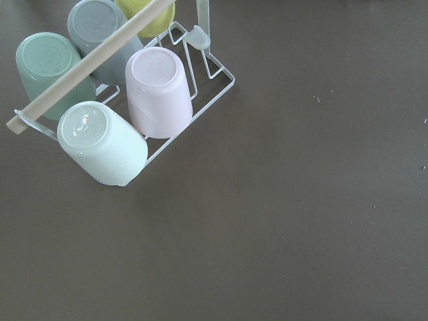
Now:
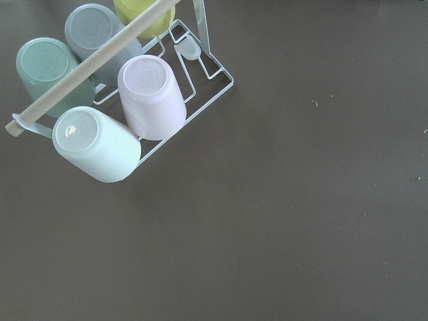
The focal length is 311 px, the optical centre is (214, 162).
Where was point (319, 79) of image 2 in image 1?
[319, 76]
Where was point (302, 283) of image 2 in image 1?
[318, 282]
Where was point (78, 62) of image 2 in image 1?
[81, 57]
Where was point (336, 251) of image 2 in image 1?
[349, 246]
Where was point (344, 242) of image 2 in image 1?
[357, 236]
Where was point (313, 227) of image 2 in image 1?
[325, 223]
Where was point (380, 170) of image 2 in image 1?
[386, 161]
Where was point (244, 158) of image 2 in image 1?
[250, 157]
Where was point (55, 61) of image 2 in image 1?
[57, 56]
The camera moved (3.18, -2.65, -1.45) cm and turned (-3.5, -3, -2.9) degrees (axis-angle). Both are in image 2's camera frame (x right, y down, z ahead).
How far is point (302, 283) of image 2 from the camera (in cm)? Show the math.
Same point in image 1: (318, 282)
Lens distortion: small
Without the rotation = (318, 282) rotated by (3.5, 3, 2.9) degrees = (328, 268)
Disparity in x = 328 - 302 = 26 px
Pixels from centre = 328 - 214 = 114 px
Depth = (focal length * move right - pixels from centre * move ahead) / disparity = (311 * 3.18 - 114 * (-1.45)) / 26 = (988.98 - (-165.3)) / 26 = 1154.28 / 26 = 44.4 cm
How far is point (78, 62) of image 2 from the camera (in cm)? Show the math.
Same point in image 1: (81, 57)
Lens distortion: small
Without the rotation = (81, 57) rotated by (3.5, 3, 2.9) degrees = (103, 32)
Disparity in y = 32 - 62 = -30 px
Pixels from centre = 32 - 162 = -130 px
Depth = (focal length * move down - pixels from centre * move ahead) / disparity = (311 * (-2.65) - (-130) * (-1.45)) / (-30) = (-824.15 - 188.5) / (-30) = -1012.65 / (-30) = 33.8 cm
